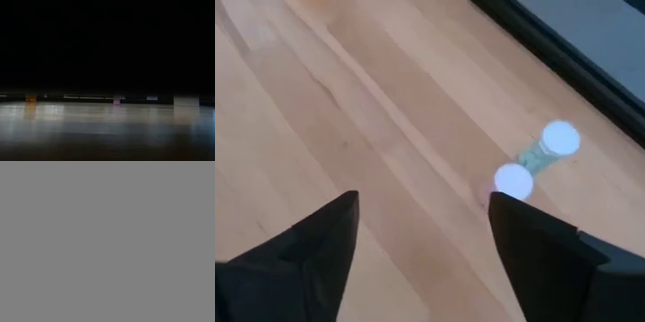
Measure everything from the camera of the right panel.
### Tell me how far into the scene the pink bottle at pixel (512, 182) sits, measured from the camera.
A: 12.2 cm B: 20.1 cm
B

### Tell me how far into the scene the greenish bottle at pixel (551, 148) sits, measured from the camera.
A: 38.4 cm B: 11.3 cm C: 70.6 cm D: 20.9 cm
D

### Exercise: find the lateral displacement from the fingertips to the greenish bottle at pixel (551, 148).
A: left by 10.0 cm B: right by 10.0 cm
B

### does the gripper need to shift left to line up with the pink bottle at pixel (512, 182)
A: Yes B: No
B

